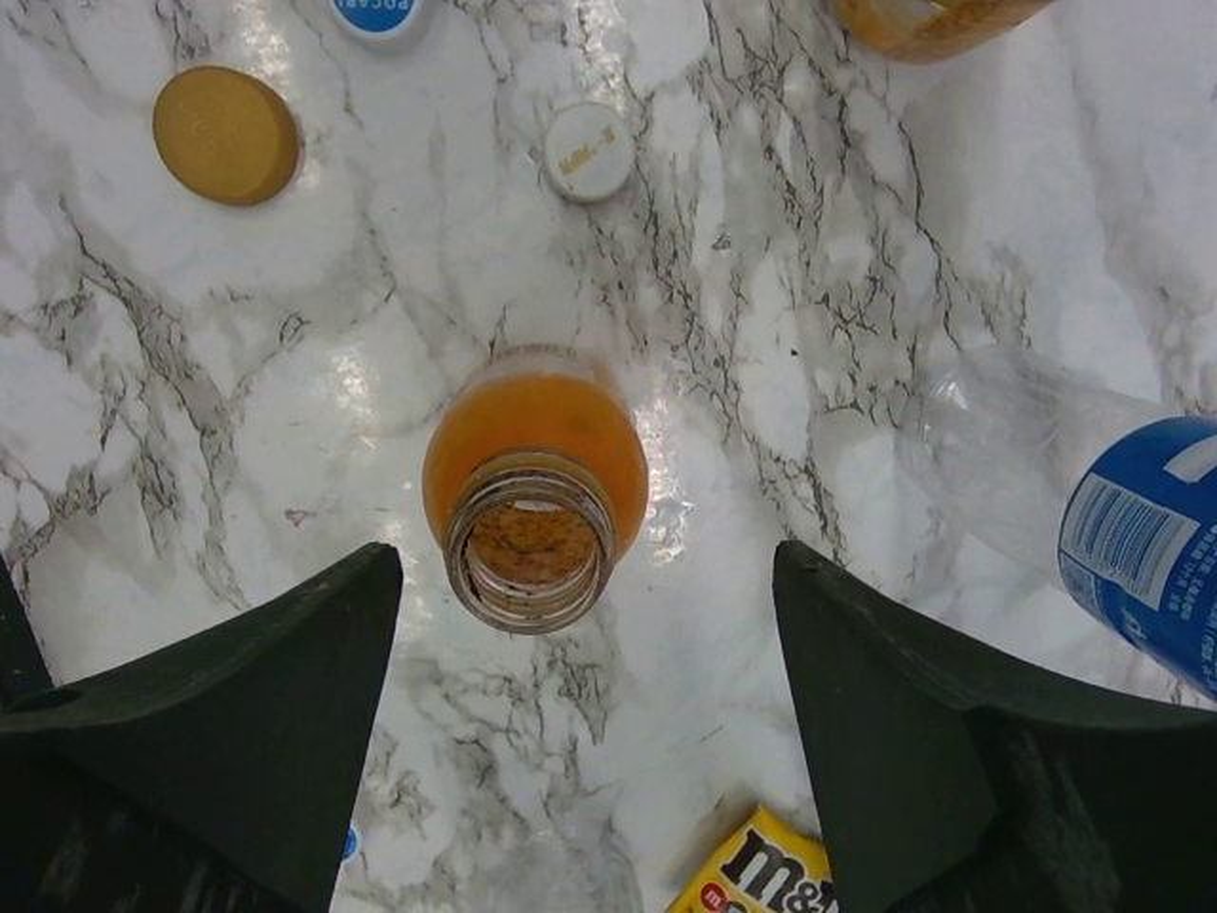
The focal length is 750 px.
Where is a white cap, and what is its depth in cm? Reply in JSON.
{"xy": [590, 143], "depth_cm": 23.6}
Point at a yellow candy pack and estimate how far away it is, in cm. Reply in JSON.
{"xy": [767, 870], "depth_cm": 32.3}
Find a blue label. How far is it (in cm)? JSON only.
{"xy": [1138, 527], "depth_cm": 17.0}
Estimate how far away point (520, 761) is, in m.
0.316
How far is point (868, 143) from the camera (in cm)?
25.3
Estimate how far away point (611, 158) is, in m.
0.238
